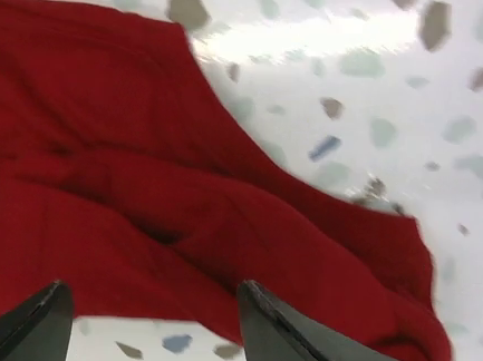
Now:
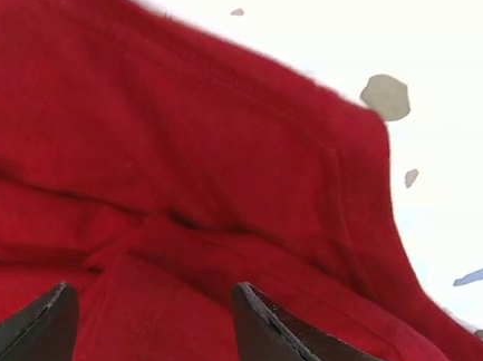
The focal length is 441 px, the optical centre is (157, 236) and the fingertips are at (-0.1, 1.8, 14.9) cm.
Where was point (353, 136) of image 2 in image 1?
[162, 47]
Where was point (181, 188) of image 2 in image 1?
[53, 126]
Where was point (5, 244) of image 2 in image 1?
out of view
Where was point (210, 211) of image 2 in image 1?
[80, 138]
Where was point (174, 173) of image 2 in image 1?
[41, 112]
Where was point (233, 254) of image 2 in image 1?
[103, 167]
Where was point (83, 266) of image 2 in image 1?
out of view
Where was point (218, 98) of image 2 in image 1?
[57, 45]
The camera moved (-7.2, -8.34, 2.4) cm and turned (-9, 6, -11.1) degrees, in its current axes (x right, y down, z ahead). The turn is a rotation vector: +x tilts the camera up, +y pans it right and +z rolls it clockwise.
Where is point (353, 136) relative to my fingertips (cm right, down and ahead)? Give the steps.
In image 1: (162, 47)
Lens distortion: small
Corrected for the turn = (162, 47) rotated by (9, -6, 11.1) degrees = (161, -41)
Parallax in x = 161 - 353 = -192 px
Pixels from centre = 161 - 157 = 4 px
Depth = (focal length * move right - pixels from centre * move ahead) / parallax = (441 * (-7.2) - 4 * 2.4) / (-192) = (-3175.2 - 9.6) / (-192) = -3184.8 / (-192) = 16.6 cm
Right of the camera = (x - centre x) * depth / focal length = (353 - 157) * 16.6 / 441 = 7.4 cm
Down from the camera = (y - centre y) * depth / focal length = (136 - 236) * 16.6 / 441 = -3.8 cm
From the fingertips = (right, down, depth) - fingertips = (7.4, -3.8, 16.6) - (-0.1, 1.8, 14.9) = (7.5, -5.6, 1.7) cm
Would closing now pinch that exact spot? no
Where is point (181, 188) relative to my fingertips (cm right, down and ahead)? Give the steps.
In image 1: (53, 126)
Lens distortion: small
Corrected for the turn = (53, 126) rotated by (9, -6, 11.1) degrees = (28, 20)
Parallax in y = 20 - 188 = -168 px
Pixels from centre = 20 - 236 = -216 px
Depth = (focal length * move down - pixels from centre * move ahead) / parallax = (441 * (-8.34) - (-216) * 2.4) / (-168) = (-3677.94 - (-518.4)) / (-168) = -3159.54 / (-168) = 18.8 cm
Right of the camera = (x - centre x) * depth / focal length = (181 - 157) * 18.8 / 441 = 1.0 cm
Down from the camera = (y - centre y) * depth / focal length = (188 - 236) * 18.8 / 441 = -2.0 cm
From the fingertips = (right, down, depth) - fingertips = (1.0, -2.0, 18.8) - (-0.1, 1.8, 14.9) = (1.1, -3.8, 3.9) cm
Would closing now pinch that exact spot? no
